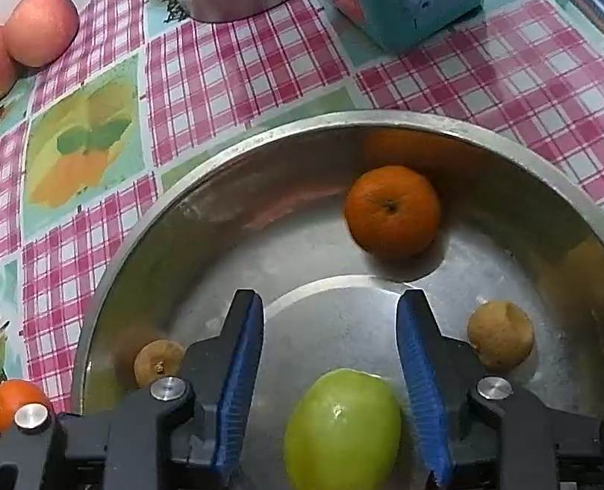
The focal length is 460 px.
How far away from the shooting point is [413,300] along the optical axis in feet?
0.362

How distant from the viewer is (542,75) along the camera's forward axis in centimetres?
19.3

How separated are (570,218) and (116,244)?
0.745ft

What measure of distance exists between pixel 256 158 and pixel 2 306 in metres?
0.222

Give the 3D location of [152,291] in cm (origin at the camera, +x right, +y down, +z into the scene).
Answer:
(-7.0, 2.3, 20.7)

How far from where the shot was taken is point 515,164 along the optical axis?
0.151 m

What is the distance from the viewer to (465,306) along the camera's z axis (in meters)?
0.174

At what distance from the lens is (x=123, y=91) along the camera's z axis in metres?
0.292

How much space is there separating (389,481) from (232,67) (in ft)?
0.783

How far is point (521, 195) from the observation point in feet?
0.510

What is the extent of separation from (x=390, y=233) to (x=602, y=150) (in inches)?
4.26

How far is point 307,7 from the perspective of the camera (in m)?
0.264

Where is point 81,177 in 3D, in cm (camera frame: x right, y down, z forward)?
(-14.7, -4.1, 27.7)

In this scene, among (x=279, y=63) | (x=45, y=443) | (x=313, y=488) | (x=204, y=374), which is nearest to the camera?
(x=45, y=443)

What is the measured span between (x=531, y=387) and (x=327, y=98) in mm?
171

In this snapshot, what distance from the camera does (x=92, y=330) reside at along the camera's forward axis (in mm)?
193

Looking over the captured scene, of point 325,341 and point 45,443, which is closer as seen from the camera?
point 45,443

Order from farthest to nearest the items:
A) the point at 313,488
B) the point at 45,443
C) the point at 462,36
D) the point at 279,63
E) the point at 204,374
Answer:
the point at 279,63
the point at 462,36
the point at 313,488
the point at 204,374
the point at 45,443

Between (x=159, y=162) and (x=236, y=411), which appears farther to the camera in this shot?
(x=159, y=162)

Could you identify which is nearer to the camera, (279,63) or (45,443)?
(45,443)

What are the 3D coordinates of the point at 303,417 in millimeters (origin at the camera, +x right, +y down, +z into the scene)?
(0, 59, 147)

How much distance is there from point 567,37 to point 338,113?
136 mm

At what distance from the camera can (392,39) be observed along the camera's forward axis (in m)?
0.215
